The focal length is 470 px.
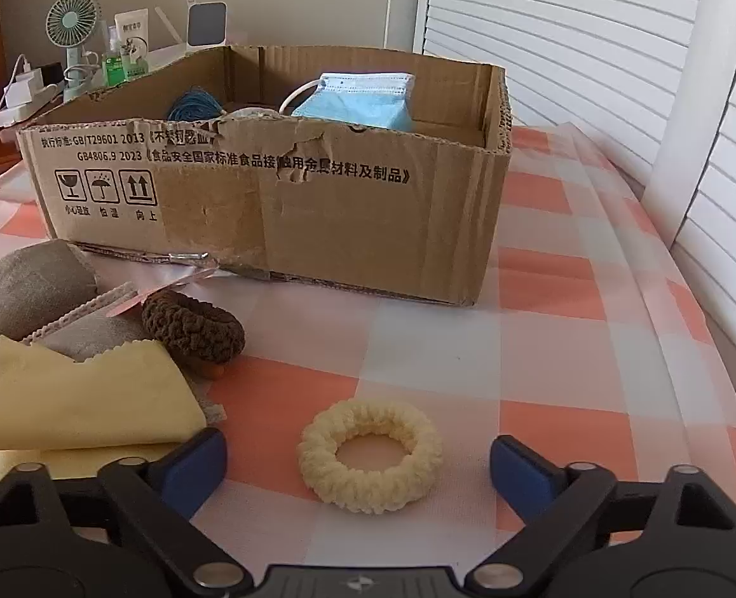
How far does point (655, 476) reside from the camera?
5.82 inches

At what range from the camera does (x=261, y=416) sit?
0.168 metres

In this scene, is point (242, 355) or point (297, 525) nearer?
point (297, 525)

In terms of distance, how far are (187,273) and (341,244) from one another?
3.34 inches

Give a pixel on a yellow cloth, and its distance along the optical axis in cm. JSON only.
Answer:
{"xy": [77, 408], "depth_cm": 12.6}

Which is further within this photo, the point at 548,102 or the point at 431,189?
the point at 548,102

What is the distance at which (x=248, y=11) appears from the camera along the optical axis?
84.1 centimetres

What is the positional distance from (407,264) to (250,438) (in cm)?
9.7

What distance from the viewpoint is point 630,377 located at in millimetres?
187

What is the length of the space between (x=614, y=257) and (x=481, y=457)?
6.86 inches

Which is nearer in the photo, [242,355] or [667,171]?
[242,355]

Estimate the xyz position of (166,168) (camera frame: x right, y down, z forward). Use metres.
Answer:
(-0.091, -0.061, 0.198)

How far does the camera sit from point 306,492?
0.477 ft

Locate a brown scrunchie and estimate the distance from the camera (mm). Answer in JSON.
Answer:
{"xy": [195, 328], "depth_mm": 164}

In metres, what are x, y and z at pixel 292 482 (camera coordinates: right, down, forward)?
(-0.025, 0.061, 0.148)

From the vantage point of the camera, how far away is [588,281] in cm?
24.2

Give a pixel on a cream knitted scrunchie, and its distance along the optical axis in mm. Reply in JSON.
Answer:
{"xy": [371, 455], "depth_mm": 156}

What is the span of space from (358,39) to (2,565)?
1081 mm

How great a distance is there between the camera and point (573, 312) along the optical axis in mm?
220

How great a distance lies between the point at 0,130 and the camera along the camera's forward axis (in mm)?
615
